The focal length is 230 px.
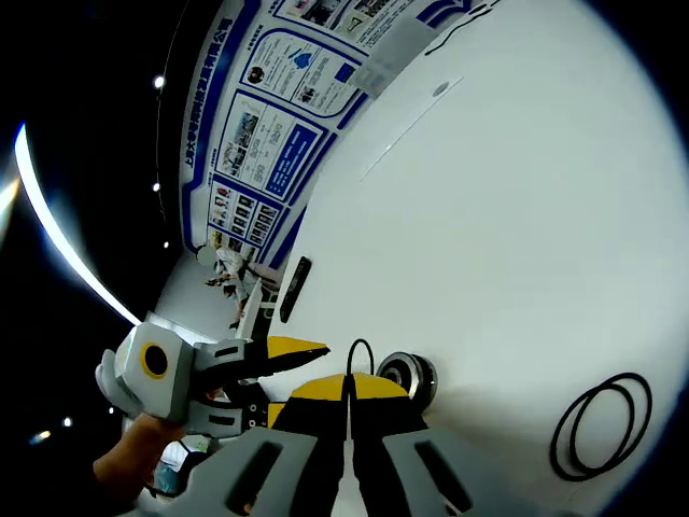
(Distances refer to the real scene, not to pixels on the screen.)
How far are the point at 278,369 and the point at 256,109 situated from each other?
92.51 inches

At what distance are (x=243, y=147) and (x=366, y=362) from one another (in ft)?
8.383

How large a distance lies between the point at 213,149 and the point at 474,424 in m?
2.897

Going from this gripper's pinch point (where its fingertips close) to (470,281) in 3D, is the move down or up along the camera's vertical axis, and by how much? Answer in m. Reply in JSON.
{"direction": "up", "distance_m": 0.053}

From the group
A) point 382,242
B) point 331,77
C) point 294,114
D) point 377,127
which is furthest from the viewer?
point 294,114

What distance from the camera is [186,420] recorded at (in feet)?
0.389

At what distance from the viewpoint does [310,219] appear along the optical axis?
2.472 feet

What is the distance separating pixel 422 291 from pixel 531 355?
0.101 meters

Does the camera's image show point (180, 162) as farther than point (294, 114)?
Yes

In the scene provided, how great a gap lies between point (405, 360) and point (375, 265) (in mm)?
135

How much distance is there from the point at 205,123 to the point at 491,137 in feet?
8.942

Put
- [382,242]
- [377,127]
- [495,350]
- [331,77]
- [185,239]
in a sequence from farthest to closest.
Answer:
[185,239] > [331,77] > [377,127] > [382,242] > [495,350]

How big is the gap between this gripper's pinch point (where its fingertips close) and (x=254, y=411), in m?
0.084

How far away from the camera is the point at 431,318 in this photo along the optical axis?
0.152 metres

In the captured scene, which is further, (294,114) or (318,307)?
(294,114)

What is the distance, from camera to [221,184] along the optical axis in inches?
95.92

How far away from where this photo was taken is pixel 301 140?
198.7cm

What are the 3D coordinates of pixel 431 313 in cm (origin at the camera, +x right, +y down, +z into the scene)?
(5.9, 3.3, 15.4)

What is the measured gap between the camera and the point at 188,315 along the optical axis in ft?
10.763

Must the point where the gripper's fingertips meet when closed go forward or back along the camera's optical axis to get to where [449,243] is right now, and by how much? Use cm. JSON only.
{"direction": "forward", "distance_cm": 3.8}

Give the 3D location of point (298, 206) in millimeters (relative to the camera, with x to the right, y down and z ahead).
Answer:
(-615, -750, 2693)

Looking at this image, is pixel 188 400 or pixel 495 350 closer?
pixel 495 350

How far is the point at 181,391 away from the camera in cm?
12.7

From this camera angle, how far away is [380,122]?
1.674 ft

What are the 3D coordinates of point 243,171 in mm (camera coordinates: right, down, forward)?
(-1218, -1109, 2288)

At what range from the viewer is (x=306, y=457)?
0.044 meters

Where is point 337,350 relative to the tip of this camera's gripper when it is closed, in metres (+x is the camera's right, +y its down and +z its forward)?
(-0.017, 0.033, 0.124)
